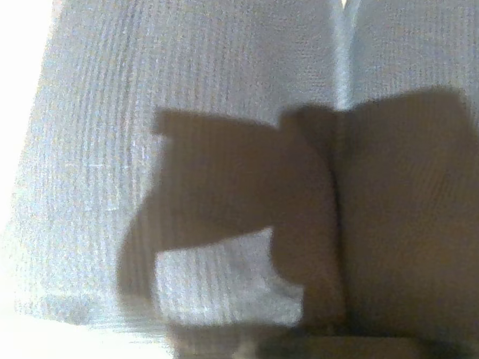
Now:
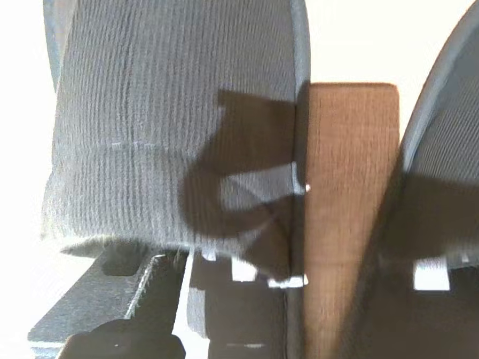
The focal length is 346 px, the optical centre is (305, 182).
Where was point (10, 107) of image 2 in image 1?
out of view
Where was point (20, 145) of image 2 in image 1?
out of view
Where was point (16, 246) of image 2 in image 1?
out of view
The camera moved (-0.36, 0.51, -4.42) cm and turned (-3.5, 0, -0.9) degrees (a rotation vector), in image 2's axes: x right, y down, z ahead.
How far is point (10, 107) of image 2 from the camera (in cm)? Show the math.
Match in image 1: out of view, so can't triangulate
Estimated depth ≈ 14.7 cm
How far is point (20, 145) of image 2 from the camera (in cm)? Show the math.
Match in image 1: out of view, so can't triangulate
Estimated depth ≈ 14.8 cm
